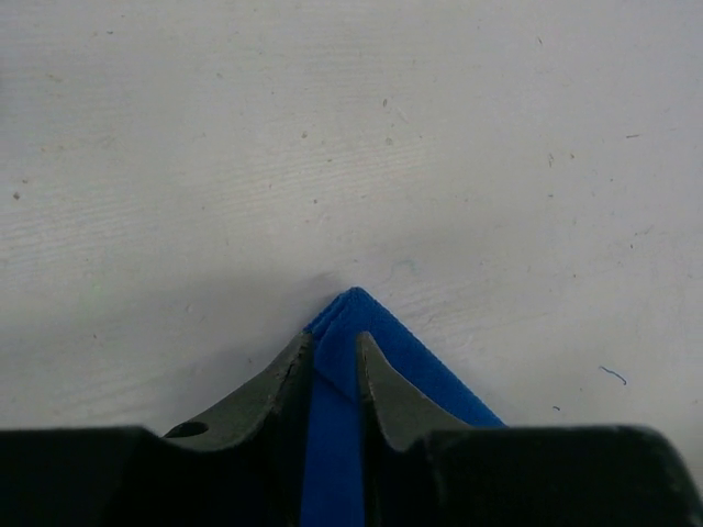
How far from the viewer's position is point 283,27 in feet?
0.638

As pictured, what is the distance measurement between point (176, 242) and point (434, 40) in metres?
0.160

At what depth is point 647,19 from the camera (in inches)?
10.10

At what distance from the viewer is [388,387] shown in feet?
0.309

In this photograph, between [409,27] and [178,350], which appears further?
[409,27]

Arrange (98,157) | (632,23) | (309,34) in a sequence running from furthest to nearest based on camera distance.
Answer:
(632,23) > (309,34) > (98,157)

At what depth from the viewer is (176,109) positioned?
7.16 inches

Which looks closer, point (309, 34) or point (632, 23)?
point (309, 34)

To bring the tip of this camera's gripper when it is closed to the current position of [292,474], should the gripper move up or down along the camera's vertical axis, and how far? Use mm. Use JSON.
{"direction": "down", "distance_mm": 17}

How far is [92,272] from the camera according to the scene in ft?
0.572

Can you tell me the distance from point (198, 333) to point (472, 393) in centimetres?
14.1

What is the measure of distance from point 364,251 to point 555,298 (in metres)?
0.117

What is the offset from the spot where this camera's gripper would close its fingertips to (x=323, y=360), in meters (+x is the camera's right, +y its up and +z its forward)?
(-0.008, -0.018, 0.048)

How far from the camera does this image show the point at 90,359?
0.573 ft

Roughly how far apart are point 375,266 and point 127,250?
0.359 feet

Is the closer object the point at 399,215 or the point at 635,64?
the point at 399,215

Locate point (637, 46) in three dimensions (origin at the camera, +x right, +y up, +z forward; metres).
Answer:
(0.168, 0.133, 0.255)

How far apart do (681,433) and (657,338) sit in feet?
0.217

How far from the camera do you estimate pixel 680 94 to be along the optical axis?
0.266 meters

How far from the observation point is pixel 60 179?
0.559 feet

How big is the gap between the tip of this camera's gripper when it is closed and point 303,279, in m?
0.057

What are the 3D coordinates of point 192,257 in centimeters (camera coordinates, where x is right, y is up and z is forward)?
(-7.2, 0.4, 18.5)

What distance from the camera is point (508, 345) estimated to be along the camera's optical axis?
0.764ft

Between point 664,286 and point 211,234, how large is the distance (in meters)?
0.269

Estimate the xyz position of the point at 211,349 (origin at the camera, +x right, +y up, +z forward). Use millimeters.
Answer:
(-65, -36, 188)

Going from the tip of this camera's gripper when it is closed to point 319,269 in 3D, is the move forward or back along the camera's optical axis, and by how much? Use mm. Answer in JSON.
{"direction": "forward", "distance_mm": 53}

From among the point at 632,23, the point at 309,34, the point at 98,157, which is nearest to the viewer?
the point at 98,157
